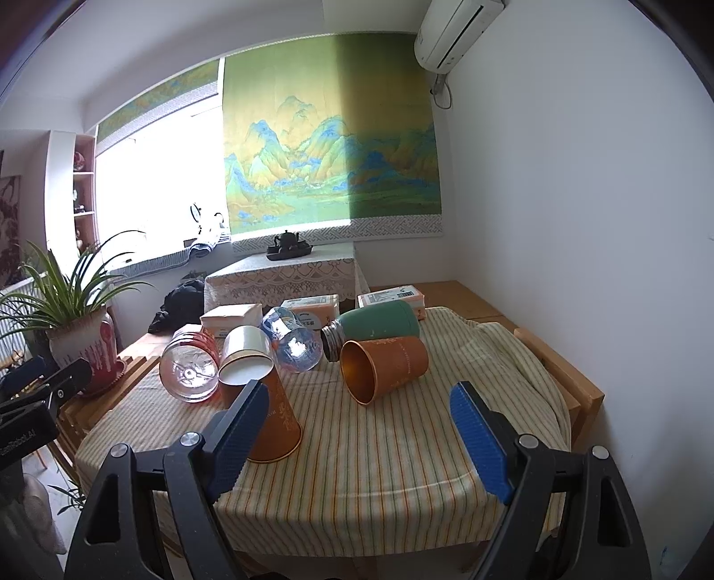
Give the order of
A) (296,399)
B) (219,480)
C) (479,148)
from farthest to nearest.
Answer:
(479,148) → (296,399) → (219,480)

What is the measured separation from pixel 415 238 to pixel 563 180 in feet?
3.888

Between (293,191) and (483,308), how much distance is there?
1.378 m

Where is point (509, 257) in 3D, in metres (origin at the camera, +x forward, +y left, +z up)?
(1.132, -0.706, 0.243)

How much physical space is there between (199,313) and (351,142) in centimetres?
140.6

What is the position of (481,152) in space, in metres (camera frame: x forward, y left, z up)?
(1.179, -0.651, 0.832)

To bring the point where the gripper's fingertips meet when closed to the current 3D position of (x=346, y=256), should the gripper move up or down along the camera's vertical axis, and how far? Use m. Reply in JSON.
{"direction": "up", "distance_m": 0.267}

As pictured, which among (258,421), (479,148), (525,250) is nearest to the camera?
(258,421)

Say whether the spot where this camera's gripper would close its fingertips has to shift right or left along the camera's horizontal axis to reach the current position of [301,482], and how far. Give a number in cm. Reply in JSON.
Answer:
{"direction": "left", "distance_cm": 4.9}

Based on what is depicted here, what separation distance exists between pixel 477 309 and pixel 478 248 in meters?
0.381

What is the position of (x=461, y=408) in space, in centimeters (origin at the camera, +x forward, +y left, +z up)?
(9.9, -4.1, -3.9)

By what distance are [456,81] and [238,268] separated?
1681mm

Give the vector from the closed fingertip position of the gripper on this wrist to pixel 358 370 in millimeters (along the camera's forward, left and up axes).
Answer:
(195, 1, -38)

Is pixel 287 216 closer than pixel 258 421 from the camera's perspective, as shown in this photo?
No

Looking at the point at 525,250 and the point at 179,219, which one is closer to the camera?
the point at 525,250

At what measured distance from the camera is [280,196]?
5.478 feet

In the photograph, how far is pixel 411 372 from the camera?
0.298 meters

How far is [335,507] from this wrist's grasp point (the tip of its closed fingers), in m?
0.126

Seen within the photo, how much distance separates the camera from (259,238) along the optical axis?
1.741m

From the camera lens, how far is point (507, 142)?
926 millimetres

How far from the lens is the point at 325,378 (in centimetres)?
35.2

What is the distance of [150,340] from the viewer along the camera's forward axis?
4.187 feet

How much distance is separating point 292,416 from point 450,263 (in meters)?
1.828

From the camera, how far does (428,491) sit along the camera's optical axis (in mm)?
178

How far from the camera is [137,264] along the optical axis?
1718 millimetres

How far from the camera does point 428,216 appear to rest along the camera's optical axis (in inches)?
69.01
